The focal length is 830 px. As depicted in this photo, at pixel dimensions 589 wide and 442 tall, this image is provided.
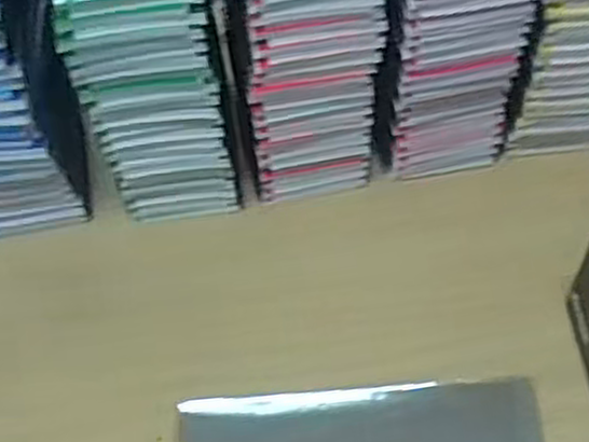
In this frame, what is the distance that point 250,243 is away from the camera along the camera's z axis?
845 mm

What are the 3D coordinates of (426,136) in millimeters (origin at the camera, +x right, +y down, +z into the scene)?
(110, -68, 697)

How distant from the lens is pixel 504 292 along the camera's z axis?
34.91 inches

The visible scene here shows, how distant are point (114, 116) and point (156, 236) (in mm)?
211

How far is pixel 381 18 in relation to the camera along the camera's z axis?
0.576m

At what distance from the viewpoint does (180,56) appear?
564 millimetres

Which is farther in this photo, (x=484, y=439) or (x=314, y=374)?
(x=314, y=374)

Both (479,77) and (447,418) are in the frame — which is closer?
(447,418)

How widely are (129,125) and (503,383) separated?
0.326 m

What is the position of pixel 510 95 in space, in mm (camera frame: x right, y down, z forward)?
(171, -98, 670)

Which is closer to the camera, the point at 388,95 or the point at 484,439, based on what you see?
the point at 484,439

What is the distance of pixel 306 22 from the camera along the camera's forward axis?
0.569 metres

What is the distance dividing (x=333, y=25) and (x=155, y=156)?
6.74 inches

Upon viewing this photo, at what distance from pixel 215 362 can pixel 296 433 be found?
26.3 centimetres

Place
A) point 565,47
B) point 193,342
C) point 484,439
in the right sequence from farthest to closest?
point 193,342
point 565,47
point 484,439

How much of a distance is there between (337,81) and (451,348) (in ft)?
1.276

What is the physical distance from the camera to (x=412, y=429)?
580 millimetres

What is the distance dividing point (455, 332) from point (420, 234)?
11.4 cm

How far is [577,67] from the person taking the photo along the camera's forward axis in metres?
0.652

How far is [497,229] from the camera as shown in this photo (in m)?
0.885

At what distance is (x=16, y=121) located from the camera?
606 mm

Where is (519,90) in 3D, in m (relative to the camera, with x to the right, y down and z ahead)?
(0.177, -0.101, 0.666)

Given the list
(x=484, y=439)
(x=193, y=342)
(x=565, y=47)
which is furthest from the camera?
(x=193, y=342)
